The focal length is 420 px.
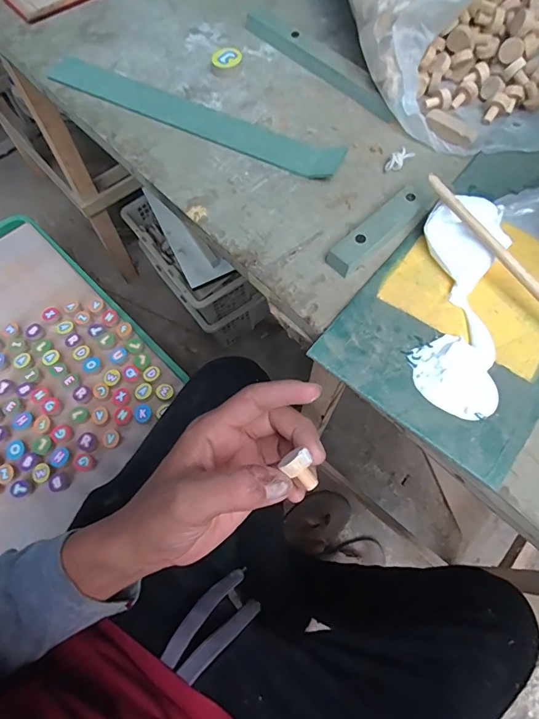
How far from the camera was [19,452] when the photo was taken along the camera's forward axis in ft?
2.302

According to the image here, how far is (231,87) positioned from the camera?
0.409m

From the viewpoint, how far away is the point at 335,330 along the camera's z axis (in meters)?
0.299

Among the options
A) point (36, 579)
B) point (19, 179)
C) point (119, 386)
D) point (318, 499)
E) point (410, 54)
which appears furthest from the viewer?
point (19, 179)

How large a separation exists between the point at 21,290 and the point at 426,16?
0.821 metres

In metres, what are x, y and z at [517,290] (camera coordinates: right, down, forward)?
(0.184, -0.051, 0.313)

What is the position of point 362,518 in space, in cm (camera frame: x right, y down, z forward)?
(21.6, 37.0, 98.2)

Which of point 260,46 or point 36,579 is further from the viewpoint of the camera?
point 260,46

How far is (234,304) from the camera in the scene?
3.214 ft

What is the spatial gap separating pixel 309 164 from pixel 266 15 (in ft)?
0.711

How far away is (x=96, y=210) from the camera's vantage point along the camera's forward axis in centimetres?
97.1

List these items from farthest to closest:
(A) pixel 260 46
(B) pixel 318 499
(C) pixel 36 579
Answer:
(B) pixel 318 499
(A) pixel 260 46
(C) pixel 36 579

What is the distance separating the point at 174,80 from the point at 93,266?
0.937m

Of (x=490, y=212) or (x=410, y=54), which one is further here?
(x=410, y=54)

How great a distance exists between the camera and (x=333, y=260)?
1.045ft

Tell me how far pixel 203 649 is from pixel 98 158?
39.13 inches

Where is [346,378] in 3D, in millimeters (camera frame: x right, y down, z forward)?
(52, 13, 286)

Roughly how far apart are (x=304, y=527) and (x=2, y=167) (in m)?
1.469

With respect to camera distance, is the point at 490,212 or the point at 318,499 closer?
the point at 490,212

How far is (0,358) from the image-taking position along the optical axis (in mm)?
767

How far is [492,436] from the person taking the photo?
270 millimetres

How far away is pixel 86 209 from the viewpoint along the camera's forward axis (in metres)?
0.947

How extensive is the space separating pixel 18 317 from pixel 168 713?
0.741 meters
